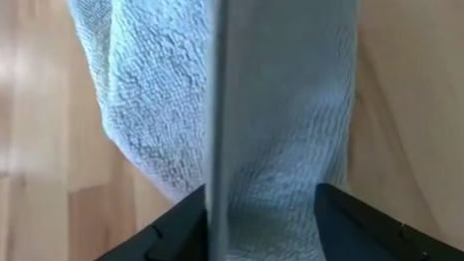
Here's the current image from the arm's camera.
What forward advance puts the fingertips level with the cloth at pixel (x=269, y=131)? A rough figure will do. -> 2 cm or so.
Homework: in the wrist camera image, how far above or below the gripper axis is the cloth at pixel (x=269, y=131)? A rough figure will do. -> Roughly 2 cm up.
